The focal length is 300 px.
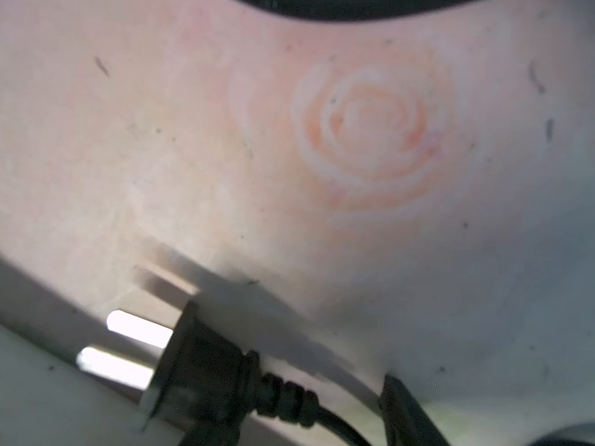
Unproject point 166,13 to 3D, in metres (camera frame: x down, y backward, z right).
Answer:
(-0.042, -0.064, -0.028)

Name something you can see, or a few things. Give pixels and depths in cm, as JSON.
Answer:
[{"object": "black two-prong plug", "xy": [206, 375], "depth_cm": 7.8}]

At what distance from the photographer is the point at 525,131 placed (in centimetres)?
6.7

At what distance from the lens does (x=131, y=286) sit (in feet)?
0.288

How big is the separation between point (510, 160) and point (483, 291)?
0.034 meters

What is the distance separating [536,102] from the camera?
0.212ft

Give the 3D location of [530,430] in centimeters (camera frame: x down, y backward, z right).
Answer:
(6.5, -9.7, 7.8)

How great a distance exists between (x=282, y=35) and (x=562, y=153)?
2.72 inches

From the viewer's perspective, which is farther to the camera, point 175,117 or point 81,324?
point 81,324

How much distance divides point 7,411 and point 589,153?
15.6 cm

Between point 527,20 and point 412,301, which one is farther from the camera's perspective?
point 412,301

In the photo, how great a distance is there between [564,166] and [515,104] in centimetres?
1.9

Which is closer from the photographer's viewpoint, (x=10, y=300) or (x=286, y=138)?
(x=286, y=138)

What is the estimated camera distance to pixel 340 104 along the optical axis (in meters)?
0.068

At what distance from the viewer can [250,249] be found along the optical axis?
82mm

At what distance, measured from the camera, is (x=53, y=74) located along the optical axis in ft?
0.229

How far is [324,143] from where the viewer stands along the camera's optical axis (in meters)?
0.071

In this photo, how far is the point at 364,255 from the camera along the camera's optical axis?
0.262 ft
